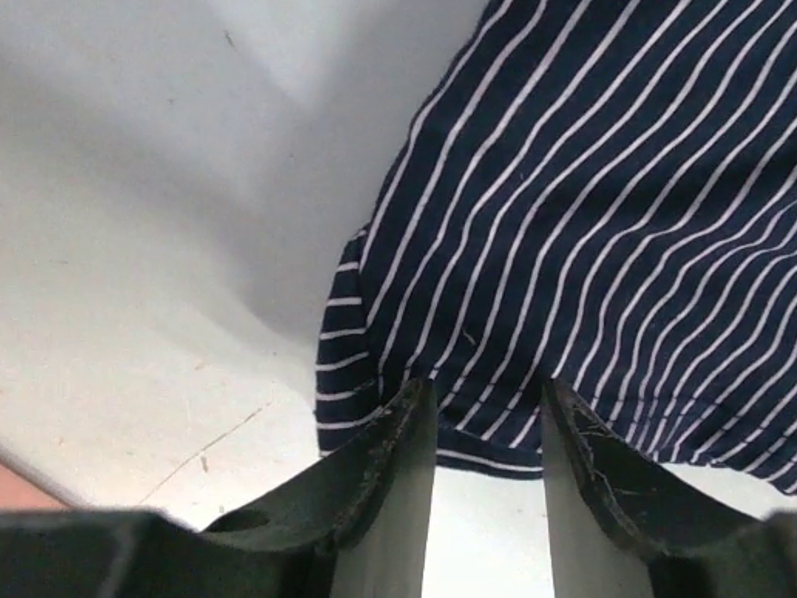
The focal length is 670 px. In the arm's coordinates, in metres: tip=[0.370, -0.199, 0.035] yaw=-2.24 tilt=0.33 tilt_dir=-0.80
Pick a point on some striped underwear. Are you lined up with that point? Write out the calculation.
Striped underwear: at (759, 209)
Spot straight below the gripper: (484, 374)
Offset right in the picture ≈ 0.057 m
Offset up in the picture ≈ 0.040 m
Picture right, in the arm's axes = (cos(yaw), sin(yaw)) = (cos(-2.24), sin(-2.24)) = (-0.620, -0.784)
Picture up, in the arm's axes = (-sin(yaw), cos(yaw)) = (0.784, -0.620)
Move = offset right × picture right + offset up × picture up = 0.057 × (-0.620, -0.784) + 0.040 × (0.784, -0.620) = (-0.004, -0.069) m
Target = tip + move = (0.370, -0.199) + (-0.004, -0.069) = (0.366, -0.268) m
Length of the move = √((-0.004)² + (-0.069)²) = 0.069 m
Lined up (within 0.02 m)? 0.069 ≥ 0.02, so no
